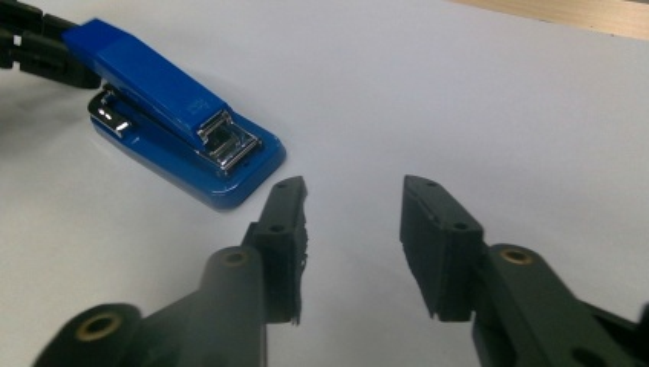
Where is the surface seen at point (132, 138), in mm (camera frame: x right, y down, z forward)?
(-108, -26, 188)

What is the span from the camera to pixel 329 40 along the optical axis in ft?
0.81

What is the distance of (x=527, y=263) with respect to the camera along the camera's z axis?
6.6 cm

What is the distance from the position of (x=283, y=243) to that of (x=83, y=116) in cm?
22.5

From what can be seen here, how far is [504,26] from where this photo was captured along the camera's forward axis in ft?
0.77

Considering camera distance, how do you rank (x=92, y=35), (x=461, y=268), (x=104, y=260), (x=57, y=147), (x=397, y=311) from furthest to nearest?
(x=57, y=147) > (x=92, y=35) > (x=104, y=260) > (x=397, y=311) > (x=461, y=268)

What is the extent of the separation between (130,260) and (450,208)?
0.469 ft

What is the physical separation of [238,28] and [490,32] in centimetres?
19.5

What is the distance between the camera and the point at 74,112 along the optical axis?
229 mm

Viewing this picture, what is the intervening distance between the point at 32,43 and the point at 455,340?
262 millimetres

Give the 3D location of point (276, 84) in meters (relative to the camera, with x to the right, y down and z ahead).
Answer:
(-0.031, -0.067, 0.222)

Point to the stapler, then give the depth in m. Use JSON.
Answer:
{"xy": [175, 115], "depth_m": 0.154}

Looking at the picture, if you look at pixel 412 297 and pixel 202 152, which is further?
pixel 202 152

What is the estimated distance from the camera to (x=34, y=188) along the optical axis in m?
0.19

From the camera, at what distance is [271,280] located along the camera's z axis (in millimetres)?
73

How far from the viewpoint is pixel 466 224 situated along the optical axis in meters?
0.07

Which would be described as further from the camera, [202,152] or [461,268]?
[202,152]

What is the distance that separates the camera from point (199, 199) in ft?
0.55
